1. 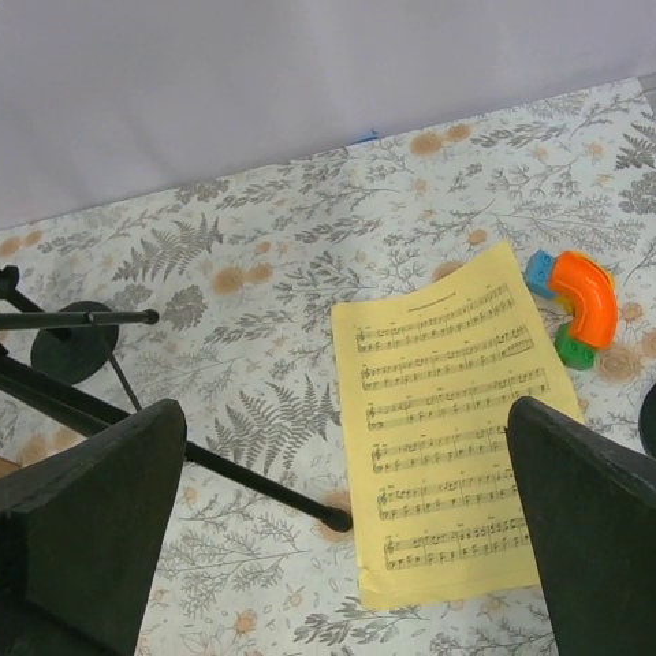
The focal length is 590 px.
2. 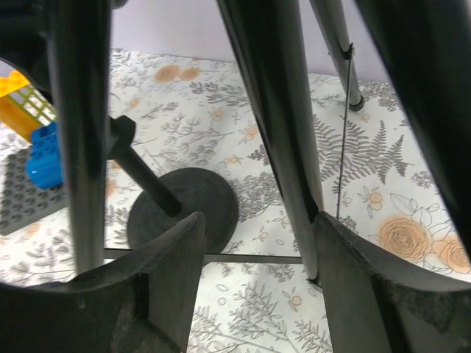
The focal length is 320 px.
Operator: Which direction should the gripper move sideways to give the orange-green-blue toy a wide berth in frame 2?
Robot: right
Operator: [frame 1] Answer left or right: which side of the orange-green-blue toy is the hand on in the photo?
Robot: left
